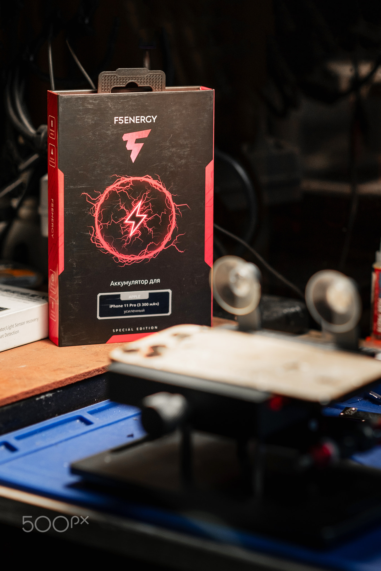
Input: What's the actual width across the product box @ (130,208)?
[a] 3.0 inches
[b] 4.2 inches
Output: [b]
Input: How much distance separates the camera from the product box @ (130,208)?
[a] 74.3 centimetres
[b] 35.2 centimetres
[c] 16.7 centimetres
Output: [a]
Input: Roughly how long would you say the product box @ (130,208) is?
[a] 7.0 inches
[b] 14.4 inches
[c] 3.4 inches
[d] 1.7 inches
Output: [a]
